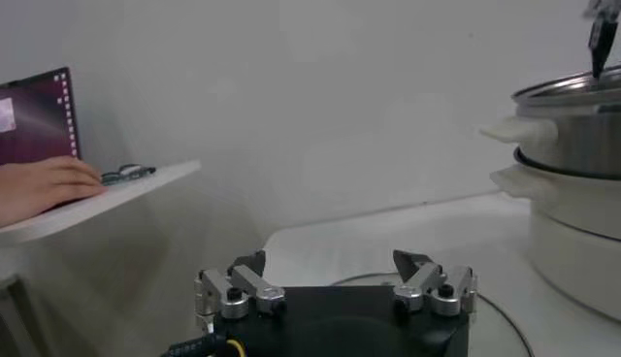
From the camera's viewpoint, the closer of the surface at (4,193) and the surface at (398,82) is the surface at (4,193).
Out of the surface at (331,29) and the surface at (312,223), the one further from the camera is the surface at (312,223).
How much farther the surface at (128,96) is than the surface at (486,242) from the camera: 25.5 centimetres.
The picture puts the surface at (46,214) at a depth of 35.9 centimetres.
